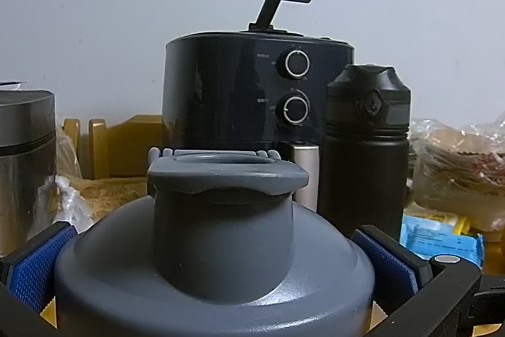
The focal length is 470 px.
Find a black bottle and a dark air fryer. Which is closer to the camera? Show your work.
Black bottle: pixel (365, 145), depth ~ 34.2 cm
Dark air fryer: pixel (235, 91), depth ~ 57.3 cm
Comparison: 34.2 < 57.3
Answer: black bottle
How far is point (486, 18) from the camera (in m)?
1.21
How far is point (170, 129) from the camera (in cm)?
64.8
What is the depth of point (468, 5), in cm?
118.2
